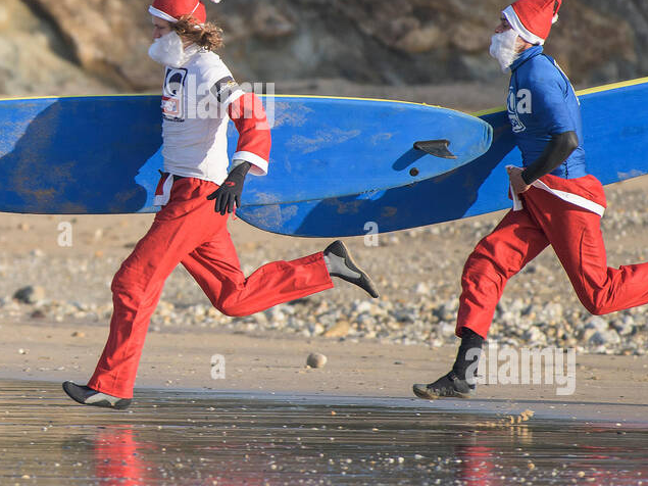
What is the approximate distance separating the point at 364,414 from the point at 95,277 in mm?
5689

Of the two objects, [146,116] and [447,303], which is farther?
[447,303]

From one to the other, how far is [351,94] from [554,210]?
513 inches

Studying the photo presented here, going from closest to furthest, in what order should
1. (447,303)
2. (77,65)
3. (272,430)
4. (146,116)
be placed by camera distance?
(272,430), (146,116), (447,303), (77,65)

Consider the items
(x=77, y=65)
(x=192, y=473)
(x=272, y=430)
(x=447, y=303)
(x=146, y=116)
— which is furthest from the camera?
(x=77, y=65)

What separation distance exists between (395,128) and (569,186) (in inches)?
45.7

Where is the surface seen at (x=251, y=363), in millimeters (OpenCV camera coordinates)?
(-344, 573, 8069)

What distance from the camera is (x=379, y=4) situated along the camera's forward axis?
2044cm

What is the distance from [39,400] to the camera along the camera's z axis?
6.61 meters

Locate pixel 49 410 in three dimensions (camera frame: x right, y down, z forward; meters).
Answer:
(-1.03, 0.63, 6.34)

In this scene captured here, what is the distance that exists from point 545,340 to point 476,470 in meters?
3.93

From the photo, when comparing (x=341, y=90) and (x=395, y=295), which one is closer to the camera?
(x=395, y=295)

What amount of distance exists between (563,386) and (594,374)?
587mm

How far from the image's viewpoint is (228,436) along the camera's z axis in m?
5.82

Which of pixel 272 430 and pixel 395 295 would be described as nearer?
pixel 272 430

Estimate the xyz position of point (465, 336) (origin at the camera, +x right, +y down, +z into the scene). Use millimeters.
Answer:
(542, 356, 6571)

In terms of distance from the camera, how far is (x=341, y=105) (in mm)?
7509

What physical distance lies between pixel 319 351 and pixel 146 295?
2.68m

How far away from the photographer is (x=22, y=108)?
738 cm

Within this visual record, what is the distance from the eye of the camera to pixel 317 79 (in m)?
19.9

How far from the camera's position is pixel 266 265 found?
654 cm

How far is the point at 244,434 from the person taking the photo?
5.88 meters

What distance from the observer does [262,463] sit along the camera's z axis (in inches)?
208
